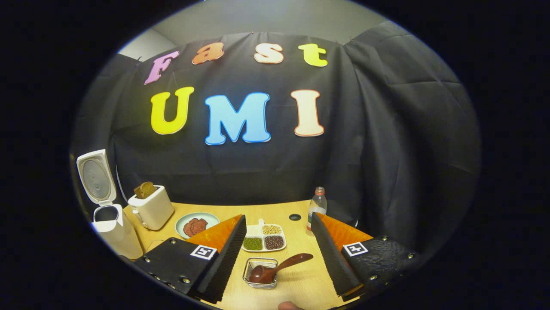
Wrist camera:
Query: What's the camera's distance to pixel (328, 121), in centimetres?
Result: The depth is 73 cm.
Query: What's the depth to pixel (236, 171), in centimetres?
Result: 69 cm or so.
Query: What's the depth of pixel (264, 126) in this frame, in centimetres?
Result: 69 cm or so.
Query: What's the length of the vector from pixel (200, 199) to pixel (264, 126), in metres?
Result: Approximately 0.59 m.
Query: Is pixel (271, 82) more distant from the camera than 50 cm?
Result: Yes.
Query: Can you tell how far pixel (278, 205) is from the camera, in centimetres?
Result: 66 cm.
